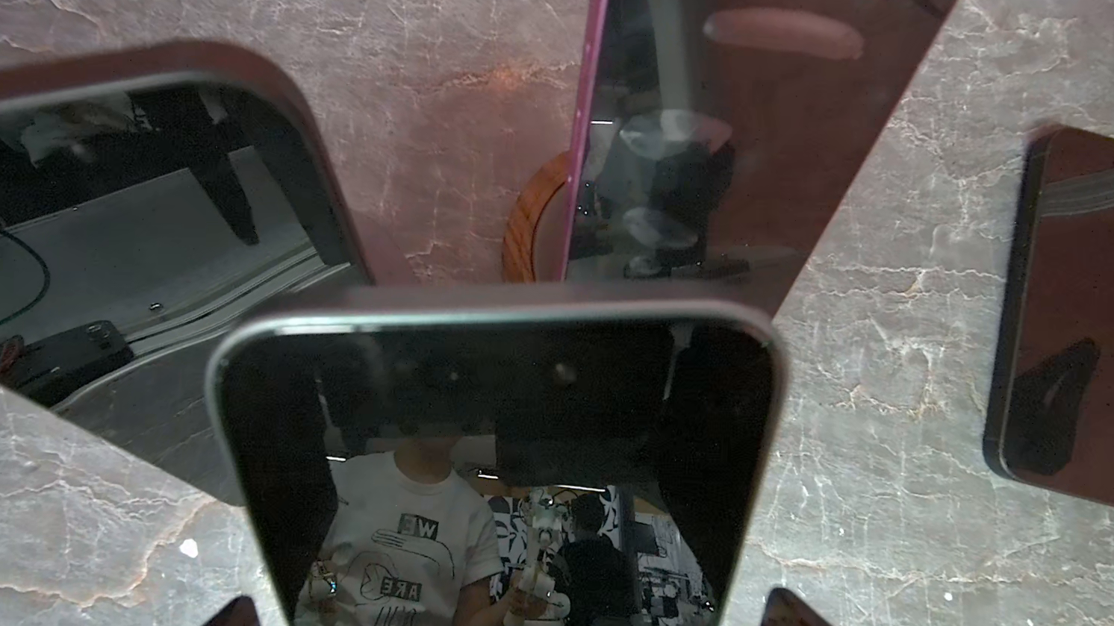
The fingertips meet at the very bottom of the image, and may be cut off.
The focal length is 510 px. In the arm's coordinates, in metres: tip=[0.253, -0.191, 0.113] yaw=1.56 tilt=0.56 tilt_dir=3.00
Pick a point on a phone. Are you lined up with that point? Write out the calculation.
Phone: pixel (1086, 353)
Going straight down, the gripper lands at: (507, 625)
Offset right in the image ≈ 0.257 m
Offset up in the image ≈ 0.054 m
Image right, in the arm's axes = (cos(yaw), sin(yaw)) = (cos(1.56), sin(1.56)) = (0.011, 1.000)
Image up, in the arm's axes = (-sin(yaw), cos(yaw)) = (-1.000, 0.011)
Move = offset right * image right + offset up * image up = 0.257 * (0.011, 1.000) + 0.054 * (-1.000, 0.011) = (-0.051, 0.258) m
Goal = tip + move = (0.253, -0.191) + (-0.051, 0.258) = (0.202, 0.067) m
Distance to move = sqrt((-0.051)^2 + 0.258^2) = 0.263 m
Lined up (within 0.02 m)? 0.263 >= 0.02, so no
